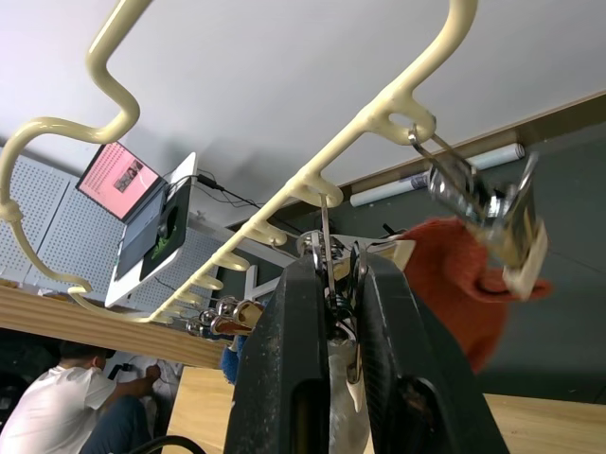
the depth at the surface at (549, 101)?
90 cm.
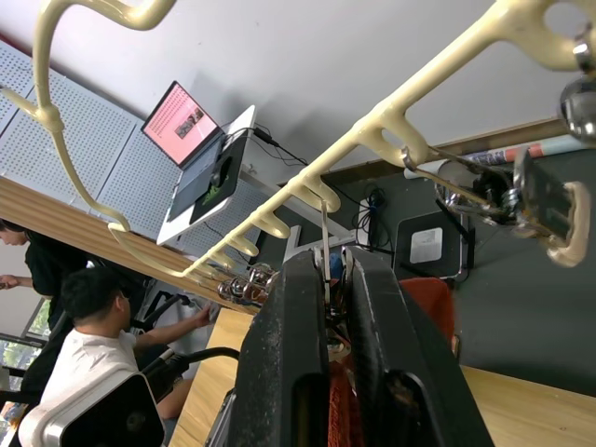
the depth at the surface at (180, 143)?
136 cm.
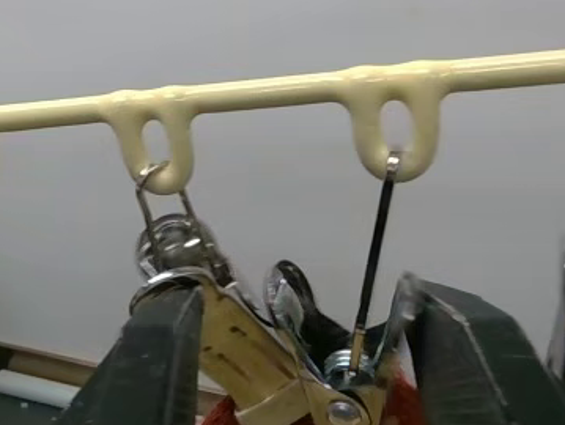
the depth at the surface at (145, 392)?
7 cm.
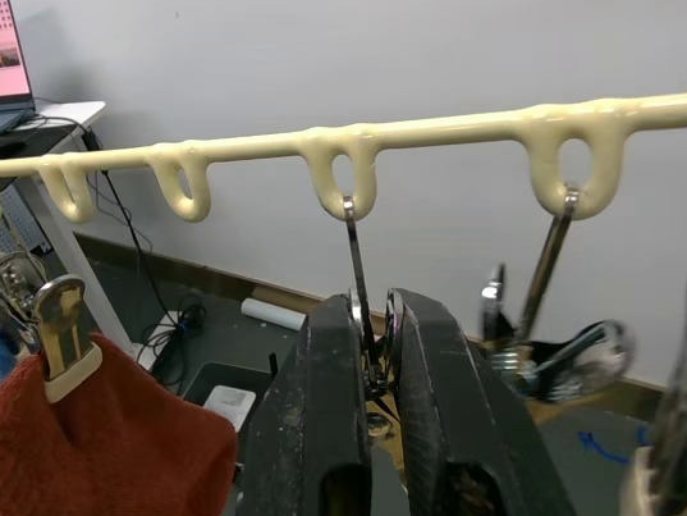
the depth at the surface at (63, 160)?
15 cm.
